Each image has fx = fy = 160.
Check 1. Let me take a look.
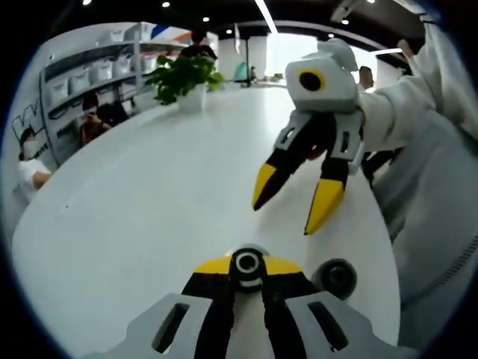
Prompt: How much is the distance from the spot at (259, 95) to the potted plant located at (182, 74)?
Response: 64.8 cm

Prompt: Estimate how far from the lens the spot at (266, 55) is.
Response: 360.8 cm

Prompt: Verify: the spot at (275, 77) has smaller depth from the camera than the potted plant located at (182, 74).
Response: no

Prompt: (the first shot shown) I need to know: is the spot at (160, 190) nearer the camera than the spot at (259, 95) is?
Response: yes

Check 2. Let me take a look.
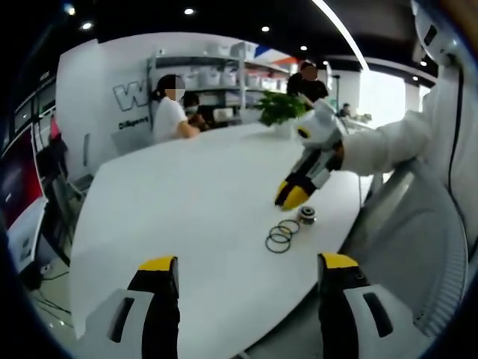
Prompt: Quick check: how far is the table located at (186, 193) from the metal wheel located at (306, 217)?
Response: 31.1 cm

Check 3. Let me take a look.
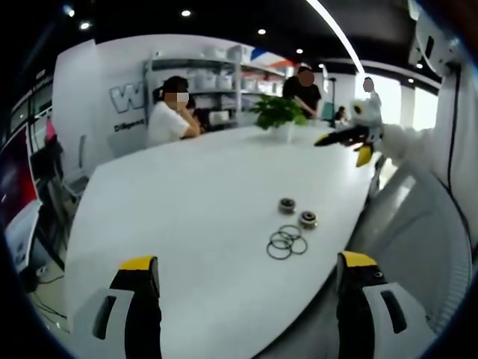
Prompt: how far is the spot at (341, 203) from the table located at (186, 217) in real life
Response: 39.2 cm

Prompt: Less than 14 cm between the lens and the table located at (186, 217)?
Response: no

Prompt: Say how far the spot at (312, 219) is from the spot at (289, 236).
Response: 5.9 cm

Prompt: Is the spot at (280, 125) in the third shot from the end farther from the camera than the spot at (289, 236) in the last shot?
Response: yes

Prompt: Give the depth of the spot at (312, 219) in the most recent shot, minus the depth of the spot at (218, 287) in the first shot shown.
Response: 22.5 cm

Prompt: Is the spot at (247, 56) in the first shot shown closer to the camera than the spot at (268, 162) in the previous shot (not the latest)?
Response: no

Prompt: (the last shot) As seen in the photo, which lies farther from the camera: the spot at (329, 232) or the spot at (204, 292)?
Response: the spot at (329, 232)

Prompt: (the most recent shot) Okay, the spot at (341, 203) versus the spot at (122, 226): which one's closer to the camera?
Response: the spot at (122, 226)

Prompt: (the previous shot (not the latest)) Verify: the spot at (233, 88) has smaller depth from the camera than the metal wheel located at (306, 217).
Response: no

